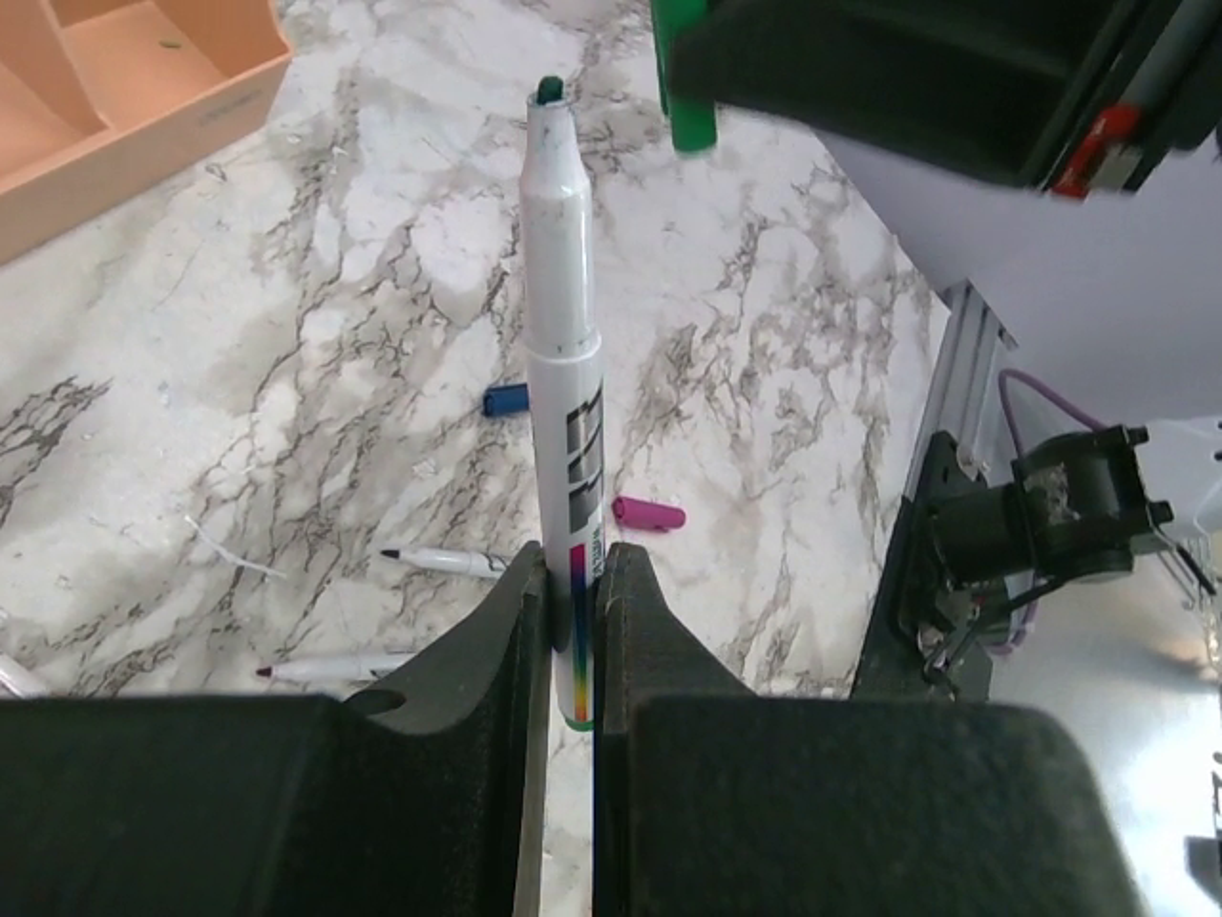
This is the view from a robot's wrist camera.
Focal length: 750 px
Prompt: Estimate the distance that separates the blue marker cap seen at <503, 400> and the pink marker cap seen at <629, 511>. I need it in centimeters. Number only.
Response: 8

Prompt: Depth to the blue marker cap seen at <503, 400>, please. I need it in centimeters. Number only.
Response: 34

